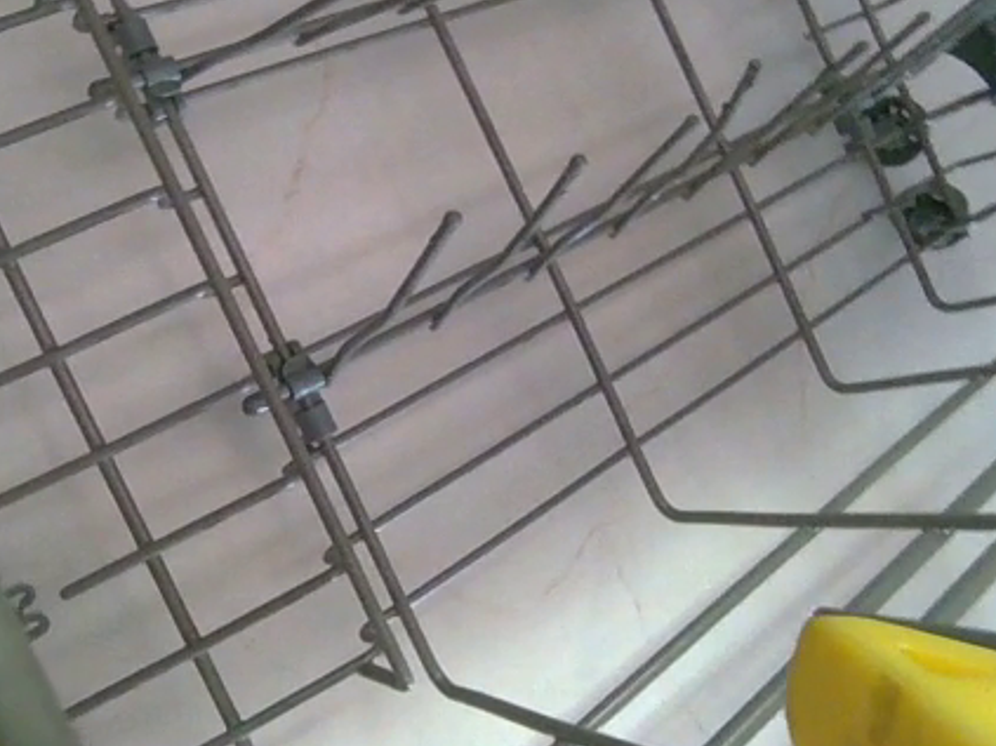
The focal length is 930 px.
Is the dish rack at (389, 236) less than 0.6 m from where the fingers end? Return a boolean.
True
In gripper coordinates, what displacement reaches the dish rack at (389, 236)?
0.002 m right; 0.044 m down; 0.245 m forward
